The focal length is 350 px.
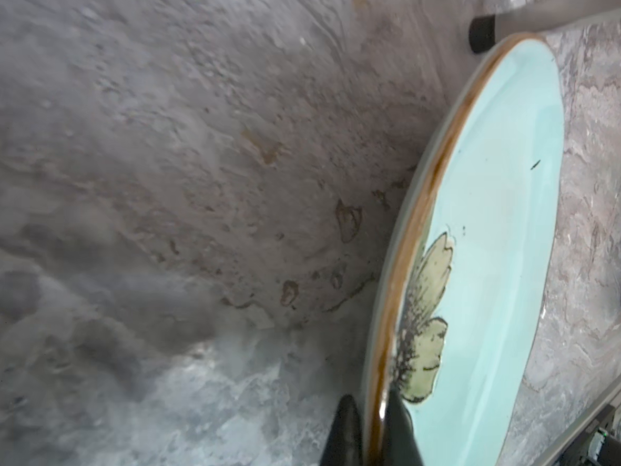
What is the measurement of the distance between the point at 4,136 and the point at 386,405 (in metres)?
0.096

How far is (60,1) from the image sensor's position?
8.4 cm

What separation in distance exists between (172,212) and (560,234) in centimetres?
29.0

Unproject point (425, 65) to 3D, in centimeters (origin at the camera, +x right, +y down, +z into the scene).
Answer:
(5.0, -6.8, 14.4)

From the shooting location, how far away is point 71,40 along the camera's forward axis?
0.086 metres

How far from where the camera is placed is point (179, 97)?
99 mm

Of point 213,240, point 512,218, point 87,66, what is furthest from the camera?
point 512,218

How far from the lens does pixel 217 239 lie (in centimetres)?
11.2

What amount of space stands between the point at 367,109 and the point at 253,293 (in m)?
0.075

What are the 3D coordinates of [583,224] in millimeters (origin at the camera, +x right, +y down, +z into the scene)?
(255, -6, 291)

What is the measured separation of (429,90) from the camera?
0.149 meters

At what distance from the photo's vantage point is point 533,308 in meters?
0.203

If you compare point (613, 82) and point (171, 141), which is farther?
point (613, 82)

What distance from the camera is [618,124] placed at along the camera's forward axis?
298 mm

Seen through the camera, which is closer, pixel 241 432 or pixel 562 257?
pixel 241 432

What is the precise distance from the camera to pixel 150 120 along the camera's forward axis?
0.096m

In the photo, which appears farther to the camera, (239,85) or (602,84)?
(602,84)

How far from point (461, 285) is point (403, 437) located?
0.322 ft

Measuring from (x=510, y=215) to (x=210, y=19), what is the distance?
0.523ft

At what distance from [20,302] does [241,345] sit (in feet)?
0.184

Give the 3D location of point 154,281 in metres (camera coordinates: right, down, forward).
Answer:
(-0.041, 0.012, 0.105)

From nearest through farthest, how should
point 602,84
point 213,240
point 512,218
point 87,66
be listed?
point 87,66 < point 213,240 < point 512,218 < point 602,84

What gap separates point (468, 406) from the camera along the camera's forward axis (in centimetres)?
18.3
